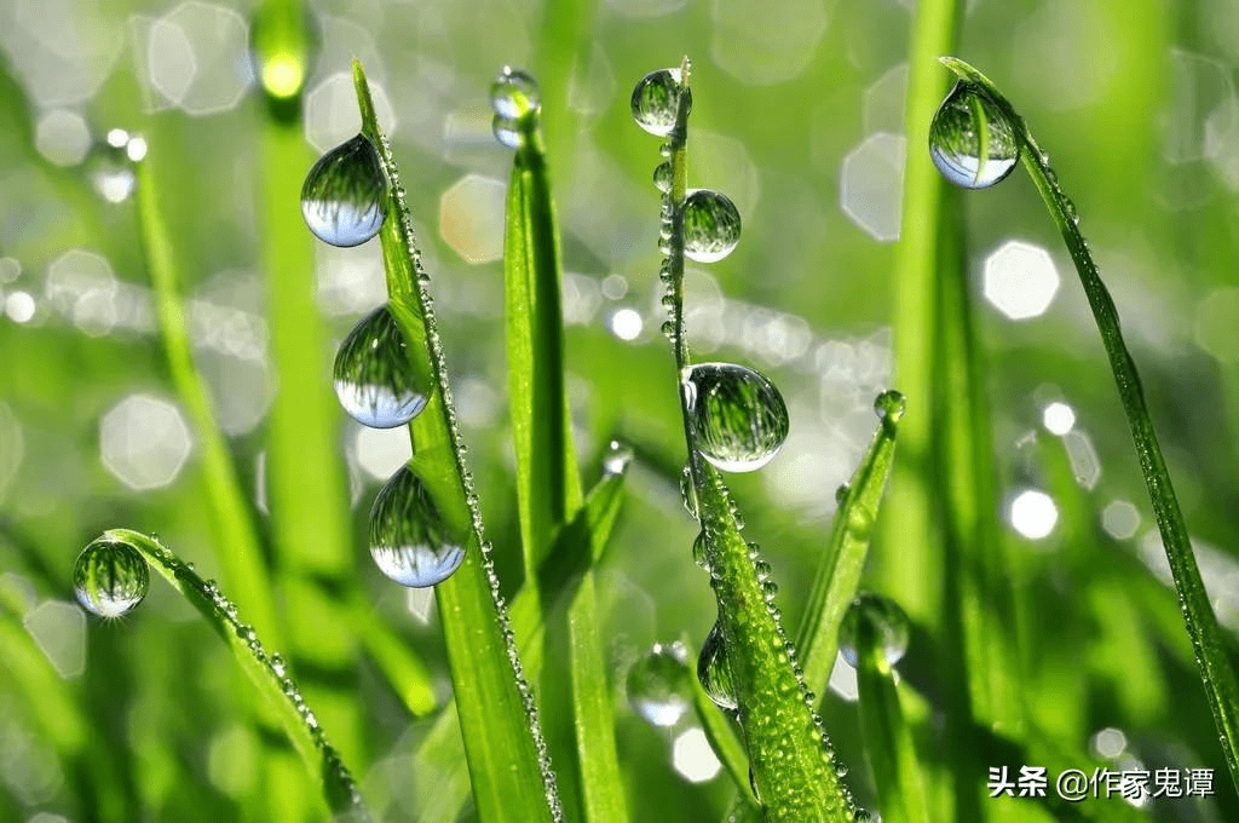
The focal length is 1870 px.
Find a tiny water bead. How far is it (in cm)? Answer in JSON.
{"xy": [378, 373], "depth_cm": 4.7}
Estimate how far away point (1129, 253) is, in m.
0.081
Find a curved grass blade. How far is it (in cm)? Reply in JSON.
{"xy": [845, 551], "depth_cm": 5.2}
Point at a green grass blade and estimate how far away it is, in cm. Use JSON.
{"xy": [201, 415], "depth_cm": 6.4}
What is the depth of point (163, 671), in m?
0.068
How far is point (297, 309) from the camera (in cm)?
6.7
